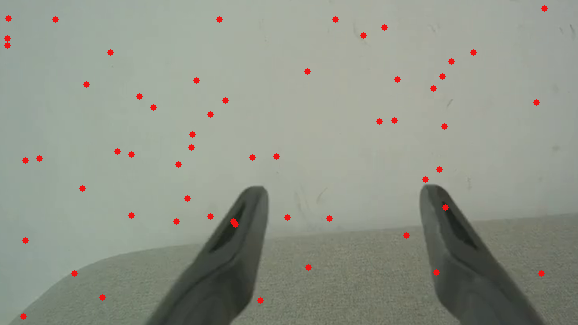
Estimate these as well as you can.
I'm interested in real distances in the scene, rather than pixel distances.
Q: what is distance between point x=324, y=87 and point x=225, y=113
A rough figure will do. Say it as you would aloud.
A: one hundred forty-nine millimetres
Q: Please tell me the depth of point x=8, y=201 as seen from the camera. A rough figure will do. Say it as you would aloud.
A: seven hundred six millimetres
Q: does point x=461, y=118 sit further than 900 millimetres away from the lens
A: no
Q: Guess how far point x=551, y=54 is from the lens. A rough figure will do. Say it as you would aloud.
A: four hundred fifty-seven millimetres
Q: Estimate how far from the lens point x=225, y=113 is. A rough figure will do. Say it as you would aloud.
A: five hundred seventy-seven millimetres
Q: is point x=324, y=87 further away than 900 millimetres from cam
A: no
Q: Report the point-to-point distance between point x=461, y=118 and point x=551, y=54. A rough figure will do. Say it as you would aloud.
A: one hundred forty-six millimetres
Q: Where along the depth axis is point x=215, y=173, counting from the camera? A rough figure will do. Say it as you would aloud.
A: six hundred twenty-six millimetres
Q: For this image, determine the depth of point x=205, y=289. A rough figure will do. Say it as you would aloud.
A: eighty-one millimetres
